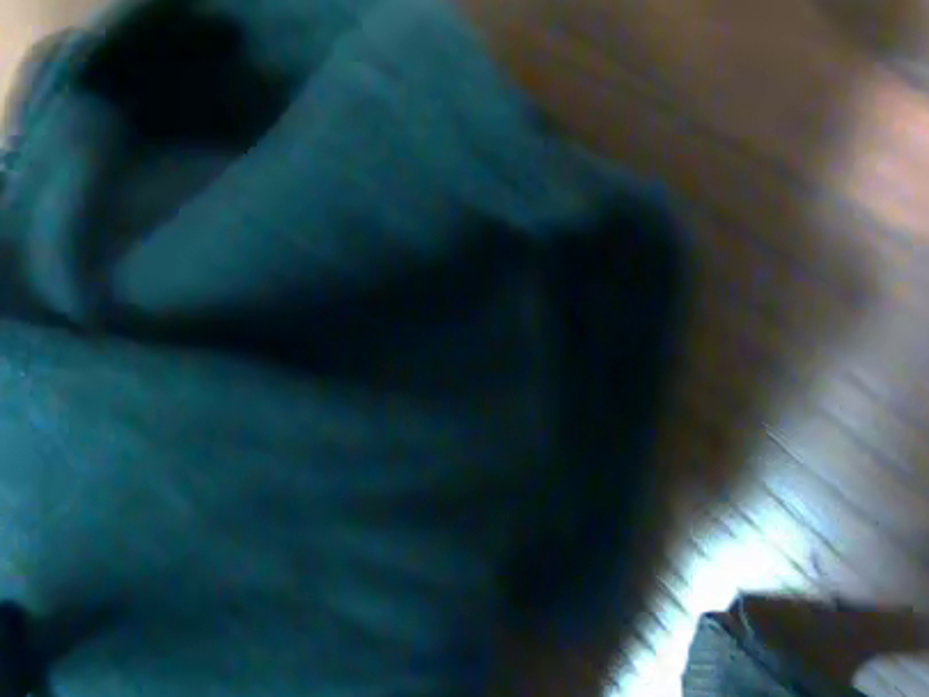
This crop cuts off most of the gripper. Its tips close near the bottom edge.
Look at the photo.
**how far to strafe and how far to raise or lower to aim at the blurred garment near column 248, row 448**
left: 13mm; up: 28mm

**How much reach is still needed along the approach axis to get level with the blurred garment near column 248, row 448?**
7mm

